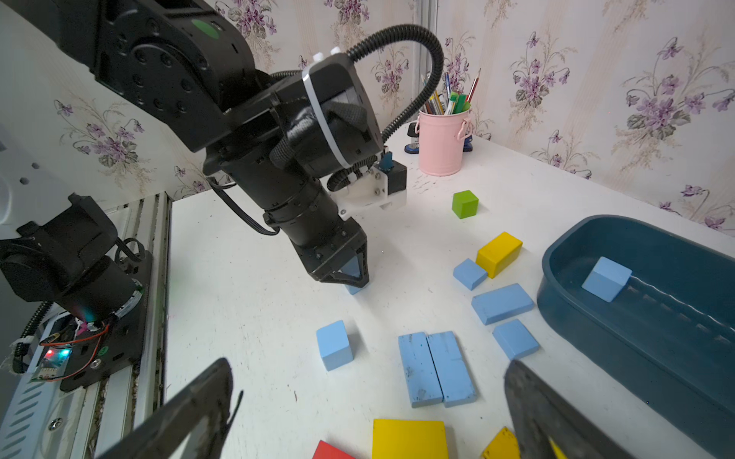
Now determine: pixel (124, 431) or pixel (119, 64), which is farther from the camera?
Pixel (124, 431)
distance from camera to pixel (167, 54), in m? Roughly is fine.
Approximately 0.15 m
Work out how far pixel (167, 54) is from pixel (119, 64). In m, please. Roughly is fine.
Approximately 0.03 m
